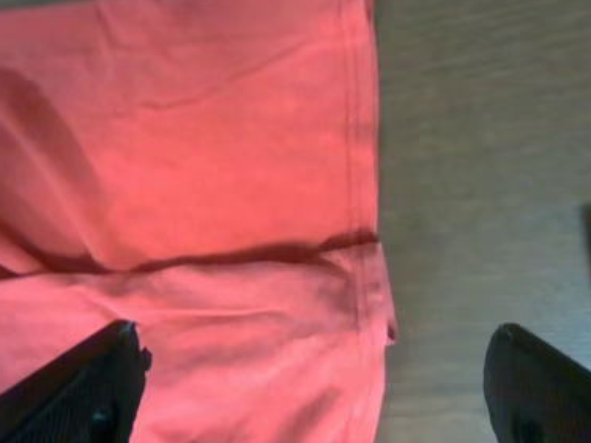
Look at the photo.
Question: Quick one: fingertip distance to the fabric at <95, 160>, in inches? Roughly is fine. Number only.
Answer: 11

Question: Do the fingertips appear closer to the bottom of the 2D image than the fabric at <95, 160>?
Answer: yes

